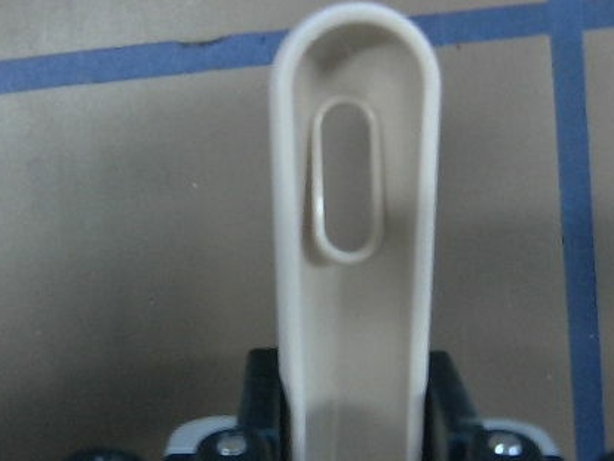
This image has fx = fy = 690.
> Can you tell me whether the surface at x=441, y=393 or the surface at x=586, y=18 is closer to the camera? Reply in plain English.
It looks like the surface at x=441, y=393 is nearer.
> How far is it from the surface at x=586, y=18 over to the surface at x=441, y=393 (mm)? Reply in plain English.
About 138mm, straight-line.
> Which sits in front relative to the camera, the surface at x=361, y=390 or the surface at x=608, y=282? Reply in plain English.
The surface at x=361, y=390 is closer.
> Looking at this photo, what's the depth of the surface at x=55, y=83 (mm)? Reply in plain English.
Somewhere near 211mm.
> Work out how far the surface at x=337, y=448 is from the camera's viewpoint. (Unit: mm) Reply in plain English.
The surface at x=337, y=448 sits about 158mm away.
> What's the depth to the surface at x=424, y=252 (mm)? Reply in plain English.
That's 146mm.
